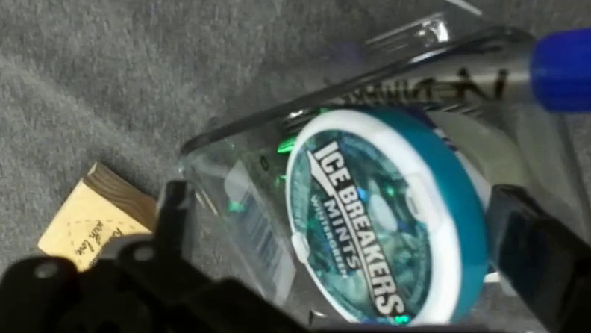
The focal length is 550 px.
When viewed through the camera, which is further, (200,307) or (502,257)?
(502,257)

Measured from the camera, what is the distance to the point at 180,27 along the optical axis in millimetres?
226

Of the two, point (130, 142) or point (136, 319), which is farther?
point (130, 142)

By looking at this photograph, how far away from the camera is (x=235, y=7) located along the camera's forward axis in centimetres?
21.9

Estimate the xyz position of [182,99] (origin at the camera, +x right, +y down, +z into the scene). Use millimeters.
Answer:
(-51, -30, 243)

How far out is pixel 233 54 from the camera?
0.751 ft

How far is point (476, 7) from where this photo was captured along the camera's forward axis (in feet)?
0.68

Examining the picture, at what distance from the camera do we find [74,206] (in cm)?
25.1

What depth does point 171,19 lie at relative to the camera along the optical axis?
0.738 ft

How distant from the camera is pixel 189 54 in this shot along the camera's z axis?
0.23 meters

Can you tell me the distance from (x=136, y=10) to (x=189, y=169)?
2.91 inches

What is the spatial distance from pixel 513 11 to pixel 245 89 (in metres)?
0.11

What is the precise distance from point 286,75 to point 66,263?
0.14m

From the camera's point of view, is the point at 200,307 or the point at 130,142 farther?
the point at 130,142

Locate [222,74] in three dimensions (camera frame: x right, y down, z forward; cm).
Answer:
(-3.2, -4.0, 23.4)

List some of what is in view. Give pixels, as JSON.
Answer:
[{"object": "mints", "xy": [364, 217]}, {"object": "clear bin", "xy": [248, 213]}]

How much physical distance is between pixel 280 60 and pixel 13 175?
15.9 cm

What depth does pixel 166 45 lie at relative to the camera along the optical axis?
0.23 m
